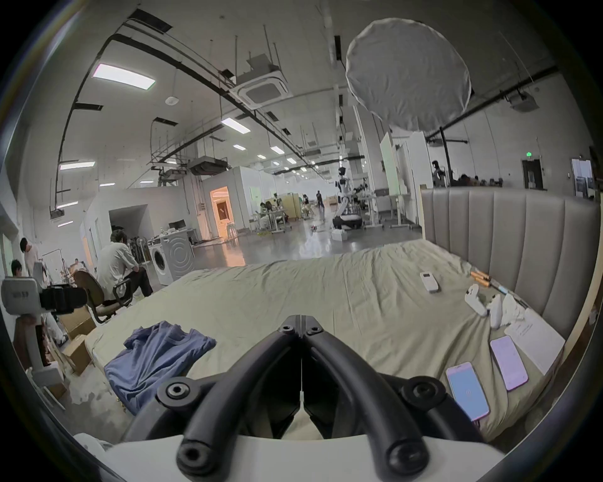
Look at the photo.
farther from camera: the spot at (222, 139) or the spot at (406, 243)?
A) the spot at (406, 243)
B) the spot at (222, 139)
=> B
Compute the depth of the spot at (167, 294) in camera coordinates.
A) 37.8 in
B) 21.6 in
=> A
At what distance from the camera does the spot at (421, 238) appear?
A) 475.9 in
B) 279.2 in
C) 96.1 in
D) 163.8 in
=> C
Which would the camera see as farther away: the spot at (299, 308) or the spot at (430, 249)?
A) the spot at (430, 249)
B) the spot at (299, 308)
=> A
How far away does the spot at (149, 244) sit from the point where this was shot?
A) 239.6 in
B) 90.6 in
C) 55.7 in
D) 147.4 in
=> B
